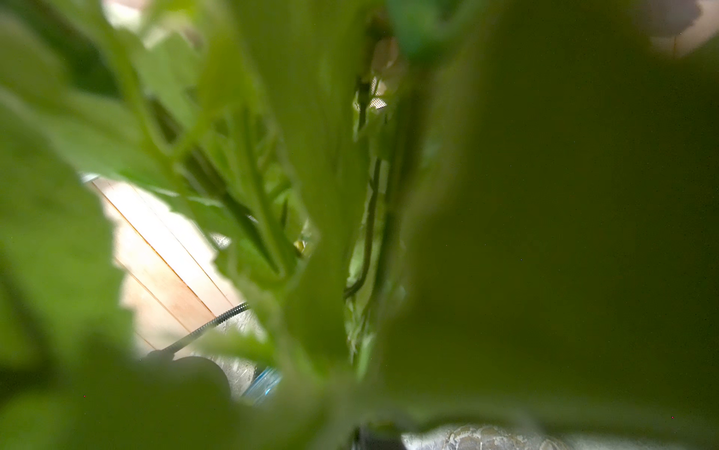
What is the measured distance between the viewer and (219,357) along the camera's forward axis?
0.300 ft

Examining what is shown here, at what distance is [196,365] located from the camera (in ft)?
0.223

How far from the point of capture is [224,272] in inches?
4.25

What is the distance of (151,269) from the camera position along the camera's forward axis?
61.8cm

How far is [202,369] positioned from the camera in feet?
0.223

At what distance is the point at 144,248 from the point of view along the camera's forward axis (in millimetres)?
607

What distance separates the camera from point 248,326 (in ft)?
0.316
